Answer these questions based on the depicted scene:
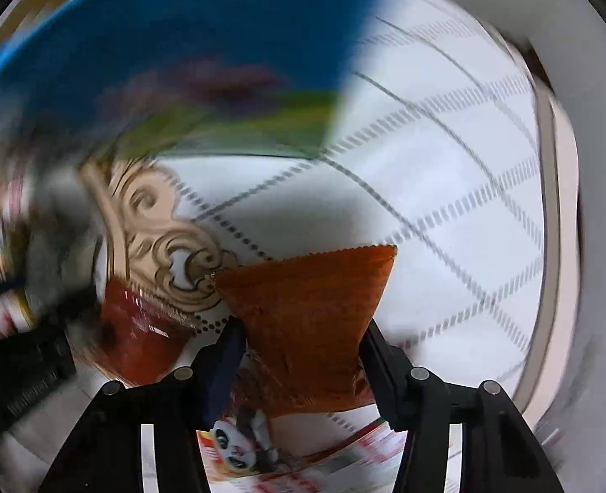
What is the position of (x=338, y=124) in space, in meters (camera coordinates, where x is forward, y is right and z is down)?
(0.118, 0.018, -0.062)

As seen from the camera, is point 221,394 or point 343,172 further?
point 343,172

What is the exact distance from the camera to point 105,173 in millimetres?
122

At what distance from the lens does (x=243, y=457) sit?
4.46 inches

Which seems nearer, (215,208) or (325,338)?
(325,338)

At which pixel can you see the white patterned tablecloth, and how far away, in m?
(448, 183), 0.112 m

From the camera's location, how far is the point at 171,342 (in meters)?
0.13

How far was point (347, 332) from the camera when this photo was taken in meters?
0.10

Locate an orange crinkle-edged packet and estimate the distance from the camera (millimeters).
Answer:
[307,291], 97 millimeters

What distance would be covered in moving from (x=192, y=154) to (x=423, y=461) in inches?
6.14

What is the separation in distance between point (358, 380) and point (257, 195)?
99 millimetres

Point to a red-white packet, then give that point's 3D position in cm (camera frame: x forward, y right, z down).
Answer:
(344, 466), at (12.0, 2.8, 14.3)

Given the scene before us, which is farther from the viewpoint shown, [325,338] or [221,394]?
[325,338]

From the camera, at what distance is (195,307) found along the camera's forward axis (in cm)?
12.7

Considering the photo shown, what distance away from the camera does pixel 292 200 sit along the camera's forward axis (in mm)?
122

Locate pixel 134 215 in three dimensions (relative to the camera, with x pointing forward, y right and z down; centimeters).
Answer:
(12.2, -9.5, -1.9)

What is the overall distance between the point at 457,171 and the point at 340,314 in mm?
94

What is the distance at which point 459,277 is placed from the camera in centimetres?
11.3

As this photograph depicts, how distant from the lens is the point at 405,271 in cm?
11.6

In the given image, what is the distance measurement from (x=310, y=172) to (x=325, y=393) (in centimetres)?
10.5
